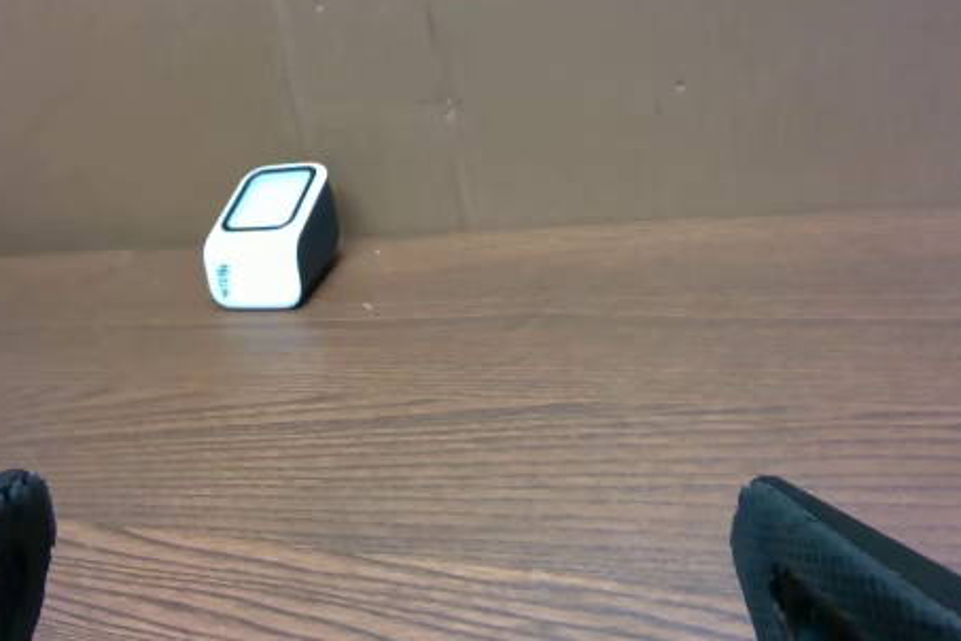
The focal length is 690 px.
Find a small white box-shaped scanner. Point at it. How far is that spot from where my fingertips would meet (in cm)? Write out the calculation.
Where the fingertips would meet: pixel (406, 508), depth ≈ 9.5 cm
Small white box-shaped scanner: pixel (270, 249), depth ≈ 56.2 cm
Forward = object depth − fingertip depth = 56.2 − 9.5 = 46.7 cm
Right of the fingertips ≈ -11.2 cm
Down from the fingertips ≈ -4.0 cm
Distance = √(forward² + right² + down²) = √(46.7² + (-11.2)² + (-4.0)²) = 48.2 cm
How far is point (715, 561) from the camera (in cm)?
29.0
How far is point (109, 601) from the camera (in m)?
0.330
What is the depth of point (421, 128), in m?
0.637
